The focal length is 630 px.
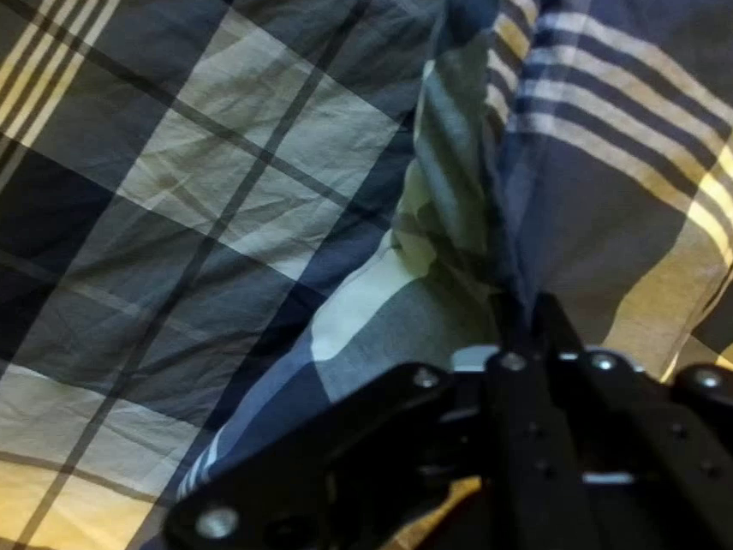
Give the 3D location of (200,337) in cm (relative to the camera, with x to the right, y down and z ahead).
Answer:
(-13.8, 5.2, 53.4)

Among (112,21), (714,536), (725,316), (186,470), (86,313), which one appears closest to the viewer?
(714,536)

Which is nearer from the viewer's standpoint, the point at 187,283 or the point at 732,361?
the point at 187,283

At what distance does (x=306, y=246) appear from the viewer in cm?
53.4

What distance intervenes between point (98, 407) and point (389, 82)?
1.162 ft

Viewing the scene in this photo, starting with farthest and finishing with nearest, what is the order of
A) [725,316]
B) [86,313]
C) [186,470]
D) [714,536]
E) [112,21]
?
[725,316], [186,470], [86,313], [112,21], [714,536]

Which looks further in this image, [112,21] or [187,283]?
[187,283]

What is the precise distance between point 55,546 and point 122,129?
36.7 centimetres

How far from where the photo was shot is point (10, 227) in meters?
0.463

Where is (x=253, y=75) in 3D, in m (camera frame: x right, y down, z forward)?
(-0.084, -0.148, 0.472)

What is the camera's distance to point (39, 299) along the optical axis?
48.5cm

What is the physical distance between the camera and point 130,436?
54.5cm

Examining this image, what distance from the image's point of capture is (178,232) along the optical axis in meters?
0.499

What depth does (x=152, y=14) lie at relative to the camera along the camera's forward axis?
440mm

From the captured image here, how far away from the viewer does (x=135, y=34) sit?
442 mm

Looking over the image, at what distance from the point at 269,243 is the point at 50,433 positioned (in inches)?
9.19

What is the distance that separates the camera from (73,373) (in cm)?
51.2

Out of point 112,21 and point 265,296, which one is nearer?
point 112,21

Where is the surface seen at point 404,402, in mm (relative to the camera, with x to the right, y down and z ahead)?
(7, 23, 113)

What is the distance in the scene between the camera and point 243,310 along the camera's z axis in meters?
0.537

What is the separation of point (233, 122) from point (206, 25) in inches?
2.73

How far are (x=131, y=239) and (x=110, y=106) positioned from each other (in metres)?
0.098

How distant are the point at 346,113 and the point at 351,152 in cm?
3.2
